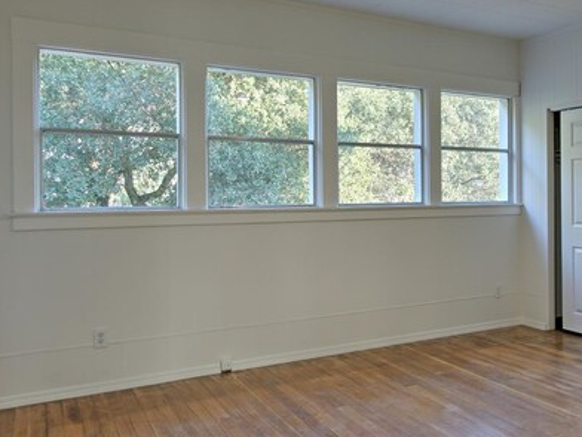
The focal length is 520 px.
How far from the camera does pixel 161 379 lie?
381 cm

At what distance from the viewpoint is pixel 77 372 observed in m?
3.60

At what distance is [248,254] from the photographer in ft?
13.4

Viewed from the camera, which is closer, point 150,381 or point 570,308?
point 150,381

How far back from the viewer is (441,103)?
4.91 metres

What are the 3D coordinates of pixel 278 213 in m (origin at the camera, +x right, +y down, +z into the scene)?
(-0.09, -0.04, 4.15)

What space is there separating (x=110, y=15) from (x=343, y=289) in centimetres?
275

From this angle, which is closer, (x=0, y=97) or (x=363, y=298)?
(x=0, y=97)

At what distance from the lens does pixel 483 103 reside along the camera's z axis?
5.20 metres

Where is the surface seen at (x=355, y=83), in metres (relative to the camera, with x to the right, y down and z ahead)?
(0.57, -1.18, 4.52)

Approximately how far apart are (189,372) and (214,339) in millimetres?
286

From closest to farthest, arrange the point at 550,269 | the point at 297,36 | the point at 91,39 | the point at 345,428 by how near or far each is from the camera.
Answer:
the point at 345,428 < the point at 91,39 < the point at 297,36 < the point at 550,269

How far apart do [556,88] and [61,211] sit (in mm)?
4450

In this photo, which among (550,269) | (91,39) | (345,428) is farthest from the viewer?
(550,269)

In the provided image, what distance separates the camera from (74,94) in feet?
11.7

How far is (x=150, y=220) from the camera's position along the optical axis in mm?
3747

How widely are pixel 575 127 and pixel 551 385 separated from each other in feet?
8.20

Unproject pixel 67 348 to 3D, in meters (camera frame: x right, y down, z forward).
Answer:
(-1.47, 0.85, 3.57)

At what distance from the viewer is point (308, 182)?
4357 millimetres

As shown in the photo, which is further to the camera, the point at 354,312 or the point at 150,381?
the point at 354,312

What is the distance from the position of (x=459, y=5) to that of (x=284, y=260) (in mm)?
2552

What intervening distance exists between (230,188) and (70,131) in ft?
3.86

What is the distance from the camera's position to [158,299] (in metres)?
3.80
